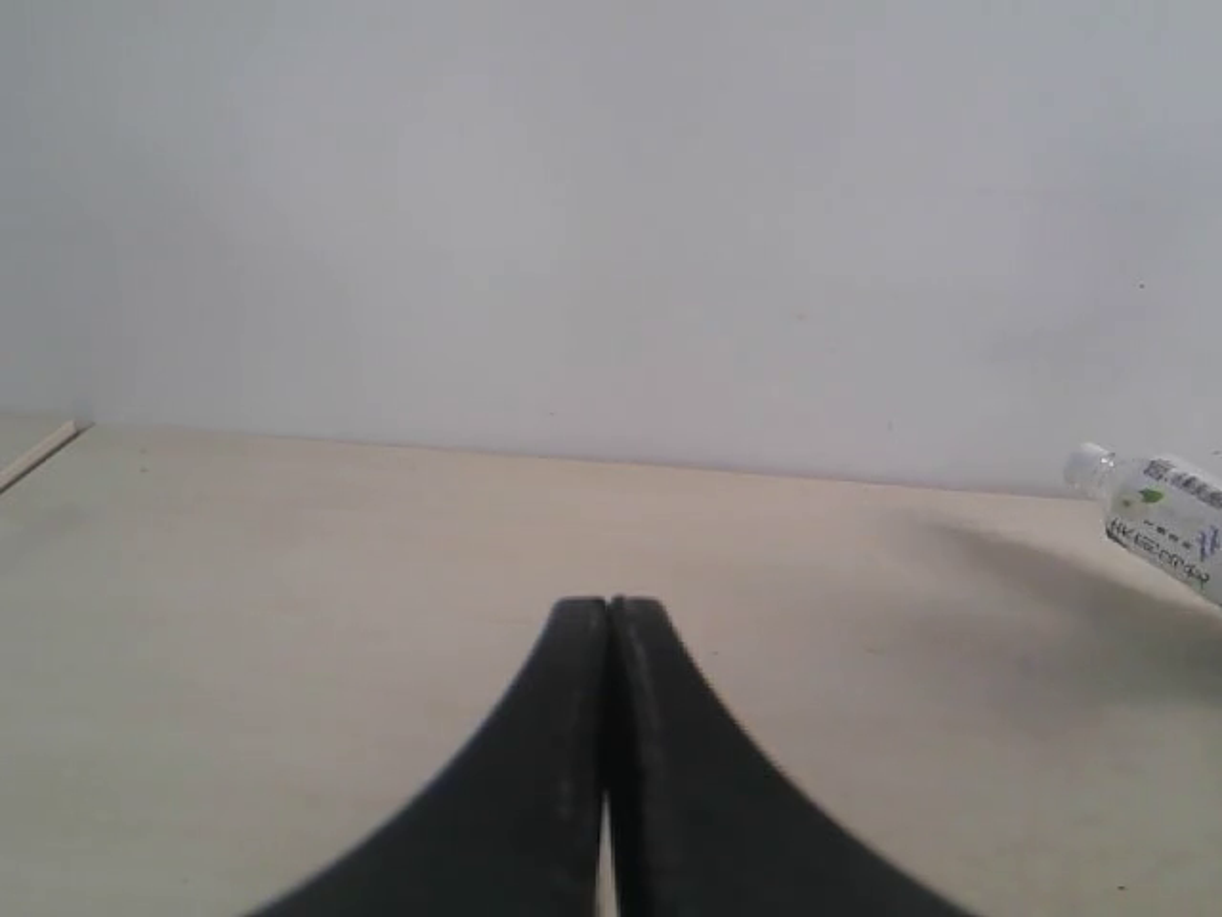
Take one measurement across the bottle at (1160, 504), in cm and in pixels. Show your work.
Physical size ~ 6.1 cm
Opposite edges: (1132, 551), (1186, 462)
Apparent size = sqrt((1186 - 1132)**2 + (551 - 462)**2) = 104 px
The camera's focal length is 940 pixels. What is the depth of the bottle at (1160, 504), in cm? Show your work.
Depth = focal length * physical size / apparent size = 940 * 6.1 / 104 = 55.1 cm
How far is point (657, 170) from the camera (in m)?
0.619
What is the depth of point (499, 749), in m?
0.080
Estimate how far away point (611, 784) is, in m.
0.101
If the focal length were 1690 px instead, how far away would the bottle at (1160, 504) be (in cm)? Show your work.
Depth = focal length * physical size / apparent size = 1690 * 6.1 / 104 = 99.1 cm
